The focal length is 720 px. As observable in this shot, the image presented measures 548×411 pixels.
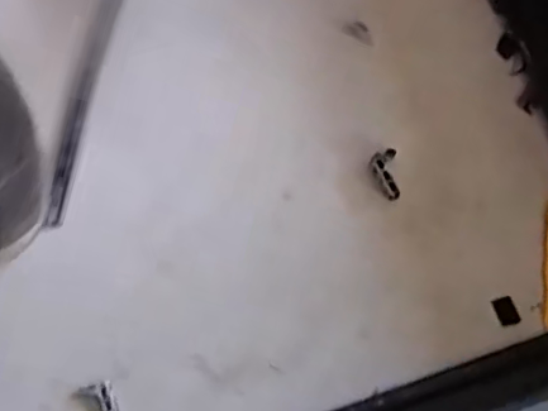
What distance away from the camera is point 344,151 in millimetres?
443

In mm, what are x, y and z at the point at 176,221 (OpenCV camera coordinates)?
(-59, 10, 445)

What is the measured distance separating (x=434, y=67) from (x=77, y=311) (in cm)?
26.6

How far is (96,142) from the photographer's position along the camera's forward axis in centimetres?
44.9

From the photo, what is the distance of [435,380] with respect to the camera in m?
0.419

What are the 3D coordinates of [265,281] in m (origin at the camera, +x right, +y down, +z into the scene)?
(-0.005, 0.045, 0.437)

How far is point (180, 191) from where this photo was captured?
17.58 inches

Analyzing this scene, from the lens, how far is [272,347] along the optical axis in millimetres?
429

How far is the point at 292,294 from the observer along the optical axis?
1.427ft

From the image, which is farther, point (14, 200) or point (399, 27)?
point (399, 27)

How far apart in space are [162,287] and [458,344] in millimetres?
179

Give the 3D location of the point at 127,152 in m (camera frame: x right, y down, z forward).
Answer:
(-0.089, -0.033, 0.448)

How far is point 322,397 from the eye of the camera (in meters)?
0.419

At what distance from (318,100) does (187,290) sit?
0.141m

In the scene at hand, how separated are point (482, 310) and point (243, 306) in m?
0.142

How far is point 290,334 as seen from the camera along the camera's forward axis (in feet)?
1.410

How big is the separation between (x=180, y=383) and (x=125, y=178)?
12.6 centimetres

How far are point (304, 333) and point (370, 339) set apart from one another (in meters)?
0.039

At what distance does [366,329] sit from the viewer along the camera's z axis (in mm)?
426
